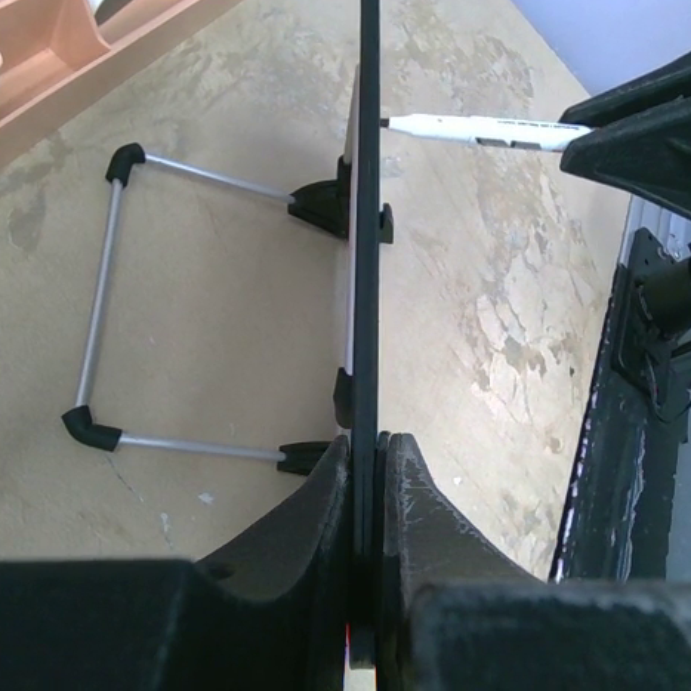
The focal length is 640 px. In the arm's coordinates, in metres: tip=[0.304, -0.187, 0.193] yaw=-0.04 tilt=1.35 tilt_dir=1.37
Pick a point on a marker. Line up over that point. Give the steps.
Marker: pixel (466, 129)
Where the gripper would land: (149, 550)
Error right in the picture ≈ 0.035 m
Error up in the picture ≈ 0.124 m
Picture right, in the arm's axes = (cos(yaw), sin(yaw)) = (cos(-0.04), sin(-0.04)) = (0.999, -0.040)
Picture up, in the arm's axes = (-sin(yaw), cos(yaw)) = (0.040, 0.999)
Move = error right · picture right + error up · picture up = 0.035 · (0.999, -0.040) + 0.124 · (0.040, 0.999) = (0.040, 0.122) m
New position = tip + move = (0.304, -0.187) + (0.040, 0.122) = (0.344, -0.065) m
Distance to move = √(0.040² + 0.122²) = 0.128 m
Lined up already (within 0.02 m)? 0.128 ≥ 0.02, so no
